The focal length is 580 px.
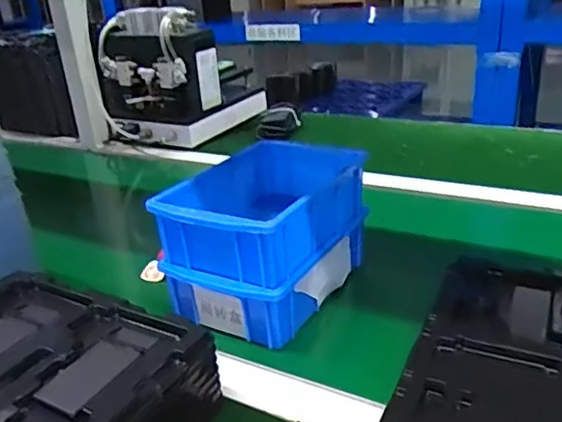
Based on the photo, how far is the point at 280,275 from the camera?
48.0cm

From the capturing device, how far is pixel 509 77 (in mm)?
2153

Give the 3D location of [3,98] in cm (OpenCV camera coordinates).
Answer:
(-52.8, -21.4, 110.8)

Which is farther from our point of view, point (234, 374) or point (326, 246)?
point (326, 246)

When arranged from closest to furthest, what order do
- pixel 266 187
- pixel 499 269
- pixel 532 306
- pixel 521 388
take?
pixel 521 388 → pixel 532 306 → pixel 499 269 → pixel 266 187

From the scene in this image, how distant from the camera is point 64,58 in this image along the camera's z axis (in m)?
1.008

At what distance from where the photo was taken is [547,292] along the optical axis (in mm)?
527

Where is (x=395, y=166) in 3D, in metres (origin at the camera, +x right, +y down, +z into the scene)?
(0.175, -0.067, 0.902)

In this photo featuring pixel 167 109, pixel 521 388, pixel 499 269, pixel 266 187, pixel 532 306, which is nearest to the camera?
pixel 521 388

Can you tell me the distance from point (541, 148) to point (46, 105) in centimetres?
89.4

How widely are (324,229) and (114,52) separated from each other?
2.183 feet

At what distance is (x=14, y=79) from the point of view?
1.076 metres

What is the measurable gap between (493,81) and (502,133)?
132.3 centimetres

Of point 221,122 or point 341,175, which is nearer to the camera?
point 341,175

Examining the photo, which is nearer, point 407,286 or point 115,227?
point 407,286

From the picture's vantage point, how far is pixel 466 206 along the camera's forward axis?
0.706 metres

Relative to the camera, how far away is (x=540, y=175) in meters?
0.856

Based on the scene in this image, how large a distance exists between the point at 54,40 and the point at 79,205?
0.295 m

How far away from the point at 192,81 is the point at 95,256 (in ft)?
1.263

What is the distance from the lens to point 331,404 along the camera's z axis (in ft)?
1.407

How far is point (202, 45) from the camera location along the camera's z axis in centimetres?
98.7

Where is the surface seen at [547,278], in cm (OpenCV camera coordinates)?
(25.1, 6.3, 55.1)

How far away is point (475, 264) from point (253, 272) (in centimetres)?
23.4
